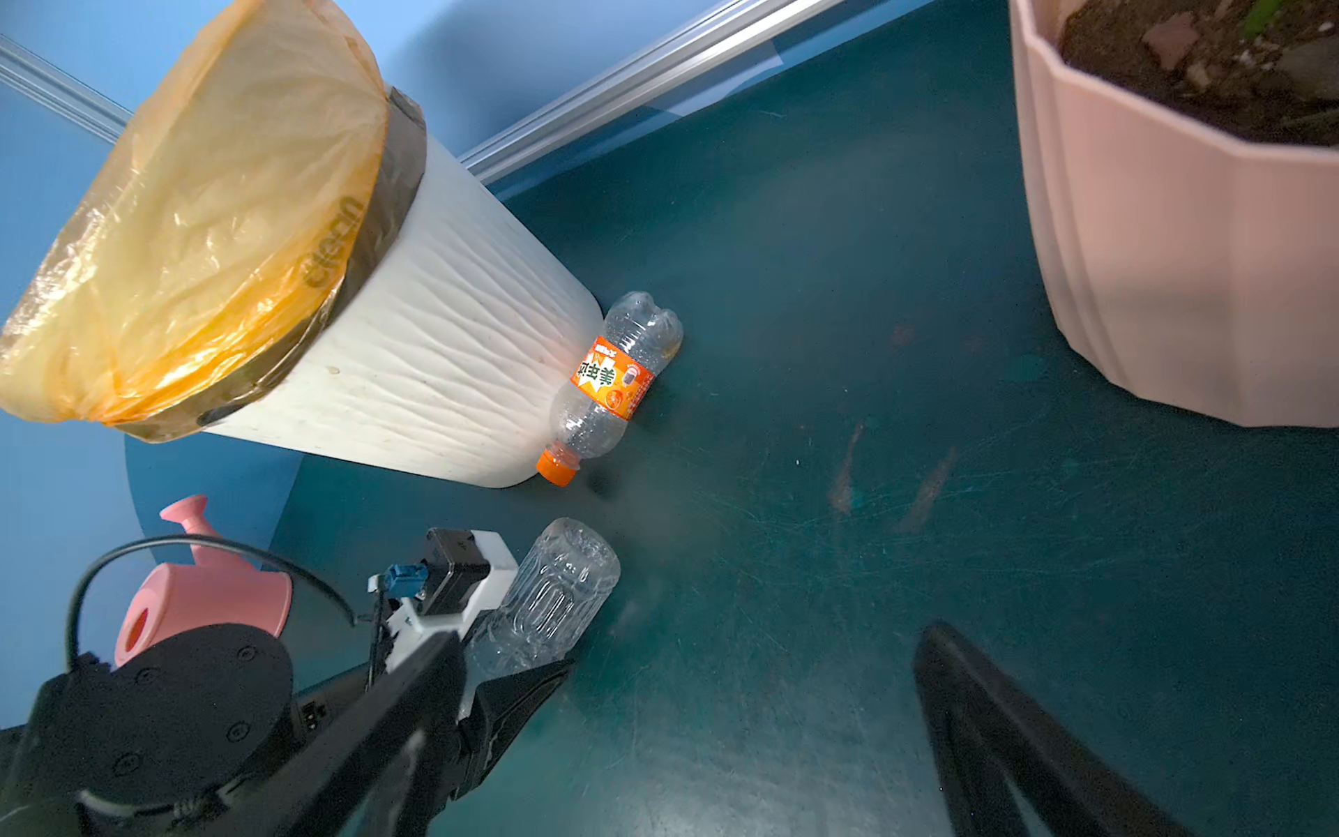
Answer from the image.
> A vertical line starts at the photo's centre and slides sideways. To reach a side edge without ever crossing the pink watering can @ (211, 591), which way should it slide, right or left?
right
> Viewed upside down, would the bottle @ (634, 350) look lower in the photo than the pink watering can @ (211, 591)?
yes
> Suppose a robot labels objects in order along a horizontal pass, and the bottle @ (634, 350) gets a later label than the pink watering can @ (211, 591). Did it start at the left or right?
left
